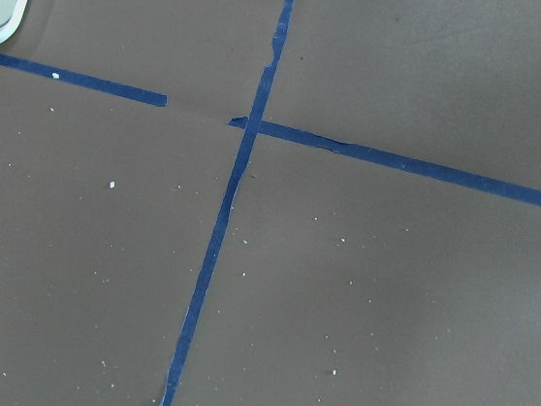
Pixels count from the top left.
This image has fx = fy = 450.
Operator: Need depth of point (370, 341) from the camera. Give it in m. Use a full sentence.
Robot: The distance from the camera to point (370, 341) is 0.307 m.
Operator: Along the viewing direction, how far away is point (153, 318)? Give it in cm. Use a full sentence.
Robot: In camera coordinates, point (153, 318) has a depth of 33.5 cm.
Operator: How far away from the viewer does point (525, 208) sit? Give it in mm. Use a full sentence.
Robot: The camera sees point (525, 208) at a depth of 298 mm.
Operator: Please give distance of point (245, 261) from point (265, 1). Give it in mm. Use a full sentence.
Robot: The real-world distance between point (245, 261) and point (265, 1) is approximately 199 mm.
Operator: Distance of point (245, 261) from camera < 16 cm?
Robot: No
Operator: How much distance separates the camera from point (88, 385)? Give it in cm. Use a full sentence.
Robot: Point (88, 385) appears at a camera distance of 33.9 cm.
